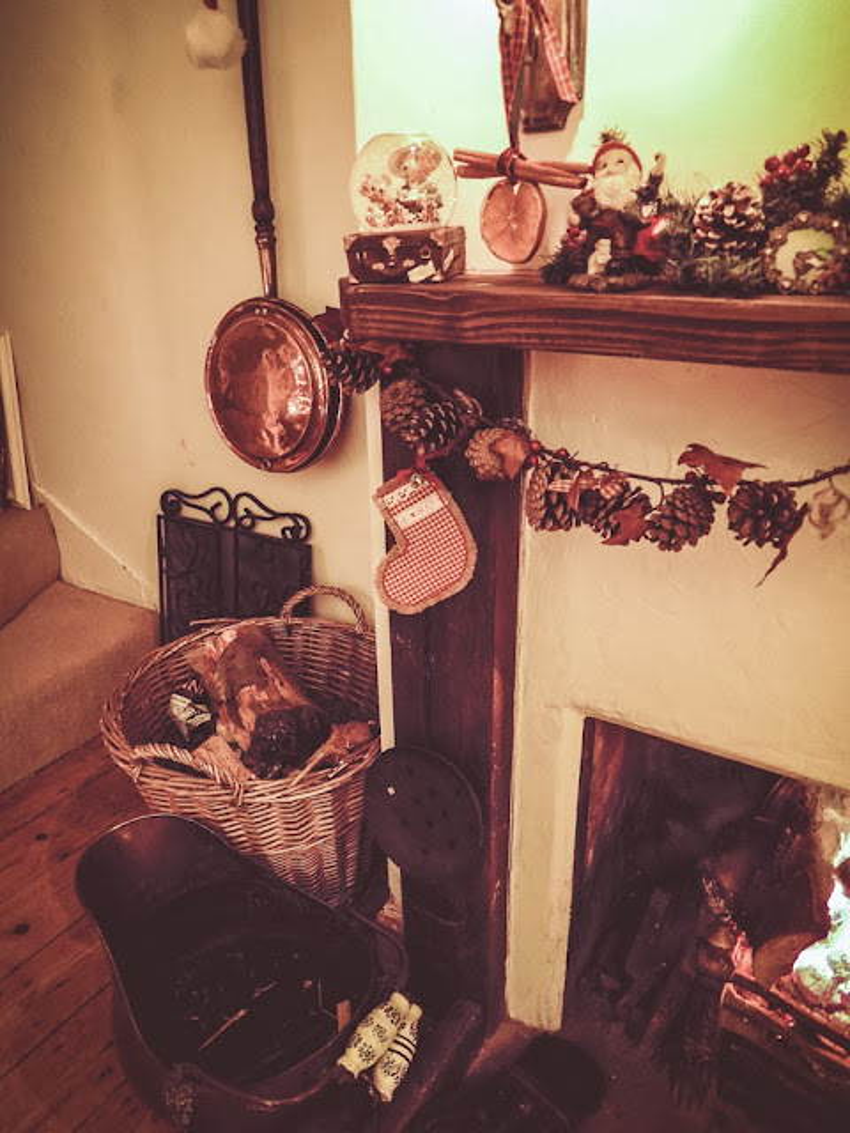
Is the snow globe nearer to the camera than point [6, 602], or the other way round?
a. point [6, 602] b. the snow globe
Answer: b
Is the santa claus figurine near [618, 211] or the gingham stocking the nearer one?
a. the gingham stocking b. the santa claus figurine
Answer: b
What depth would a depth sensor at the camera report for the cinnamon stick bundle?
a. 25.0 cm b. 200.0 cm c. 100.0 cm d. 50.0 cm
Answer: c
